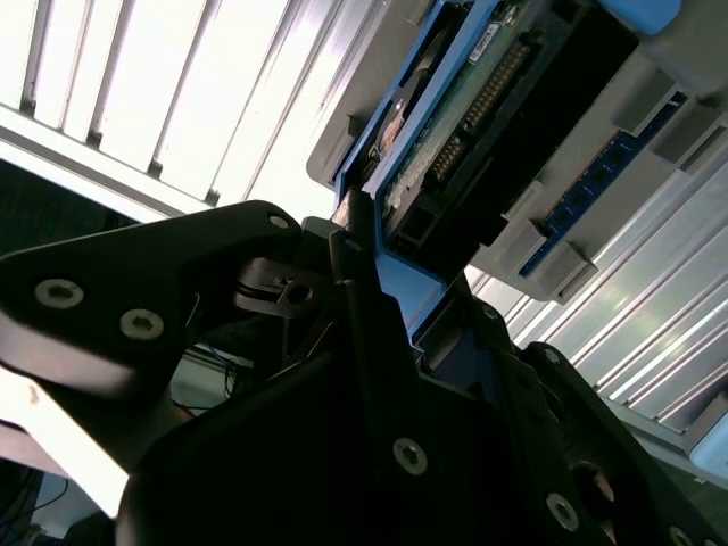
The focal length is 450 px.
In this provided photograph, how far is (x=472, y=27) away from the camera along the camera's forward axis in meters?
0.13

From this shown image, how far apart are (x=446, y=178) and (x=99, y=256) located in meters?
0.09

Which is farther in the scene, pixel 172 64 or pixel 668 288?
pixel 668 288

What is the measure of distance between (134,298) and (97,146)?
0.872 feet

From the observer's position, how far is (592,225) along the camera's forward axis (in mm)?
306

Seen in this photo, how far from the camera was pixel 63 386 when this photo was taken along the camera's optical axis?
0.07 m

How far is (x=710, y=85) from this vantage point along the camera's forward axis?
5.24 inches

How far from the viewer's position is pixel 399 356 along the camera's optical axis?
86 millimetres

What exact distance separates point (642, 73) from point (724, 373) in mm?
286

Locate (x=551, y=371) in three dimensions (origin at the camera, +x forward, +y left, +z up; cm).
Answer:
(11.7, -4.9, -2.7)

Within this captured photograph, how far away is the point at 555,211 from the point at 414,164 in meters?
0.19

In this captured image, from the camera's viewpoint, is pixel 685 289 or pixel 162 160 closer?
pixel 162 160

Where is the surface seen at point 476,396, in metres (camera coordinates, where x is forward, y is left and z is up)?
(0.097, -0.025, -0.027)

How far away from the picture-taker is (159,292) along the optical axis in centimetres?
7.9

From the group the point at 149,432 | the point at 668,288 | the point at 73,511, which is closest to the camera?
the point at 149,432

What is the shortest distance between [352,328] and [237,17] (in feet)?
0.76

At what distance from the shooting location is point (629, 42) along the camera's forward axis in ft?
0.34

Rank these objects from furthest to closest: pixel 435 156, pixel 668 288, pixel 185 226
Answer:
pixel 668 288 → pixel 435 156 → pixel 185 226

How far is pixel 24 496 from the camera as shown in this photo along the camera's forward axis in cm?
161.8

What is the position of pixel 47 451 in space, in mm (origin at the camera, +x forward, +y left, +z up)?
(71, 50, -29)

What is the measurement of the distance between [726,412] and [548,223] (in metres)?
0.24

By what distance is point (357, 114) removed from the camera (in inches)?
10.62
